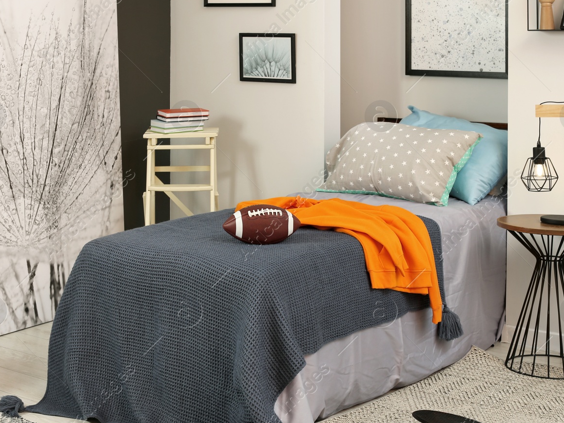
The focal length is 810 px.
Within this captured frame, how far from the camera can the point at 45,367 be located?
351 centimetres

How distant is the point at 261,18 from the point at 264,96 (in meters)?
0.43

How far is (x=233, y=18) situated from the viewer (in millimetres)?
4598

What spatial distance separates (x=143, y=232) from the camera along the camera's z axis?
10.2ft

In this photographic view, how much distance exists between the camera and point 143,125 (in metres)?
4.73

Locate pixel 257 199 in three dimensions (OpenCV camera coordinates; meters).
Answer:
(-0.14, -0.07, 4.51)

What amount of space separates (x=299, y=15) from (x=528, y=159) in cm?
155

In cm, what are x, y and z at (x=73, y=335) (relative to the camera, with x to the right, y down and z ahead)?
(-77, 46, 297)

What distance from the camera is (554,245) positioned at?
11.9ft

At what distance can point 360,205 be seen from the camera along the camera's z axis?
3369mm

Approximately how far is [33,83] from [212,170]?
103 centimetres

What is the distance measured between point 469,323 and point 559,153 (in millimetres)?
839

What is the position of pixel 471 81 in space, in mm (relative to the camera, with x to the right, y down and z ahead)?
(999, -685, 4250)

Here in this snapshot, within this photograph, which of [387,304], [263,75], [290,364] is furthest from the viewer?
[263,75]

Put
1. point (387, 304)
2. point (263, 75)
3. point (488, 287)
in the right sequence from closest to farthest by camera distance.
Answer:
point (387, 304)
point (488, 287)
point (263, 75)

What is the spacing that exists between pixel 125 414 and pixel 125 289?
0.46m

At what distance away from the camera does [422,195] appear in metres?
3.60

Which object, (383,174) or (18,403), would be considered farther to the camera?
(383,174)

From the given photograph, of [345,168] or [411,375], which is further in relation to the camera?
[345,168]

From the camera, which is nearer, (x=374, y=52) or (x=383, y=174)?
(x=383, y=174)

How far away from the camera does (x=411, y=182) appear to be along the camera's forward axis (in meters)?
3.62

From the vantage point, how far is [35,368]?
352cm

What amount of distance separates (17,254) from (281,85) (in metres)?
1.67
